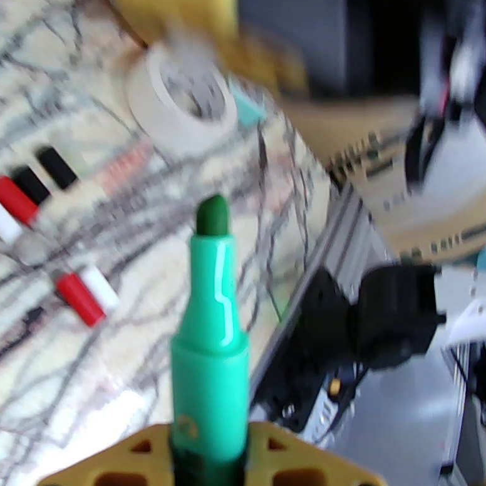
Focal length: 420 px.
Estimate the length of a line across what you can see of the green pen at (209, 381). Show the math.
Actual span ≈ 1.4 cm
Edges: (172, 381), (248, 381)
Span in pixels = 248 − 172 = 76 px
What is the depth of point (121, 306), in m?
0.30
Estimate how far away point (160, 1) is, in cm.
9.6
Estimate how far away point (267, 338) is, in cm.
38.8
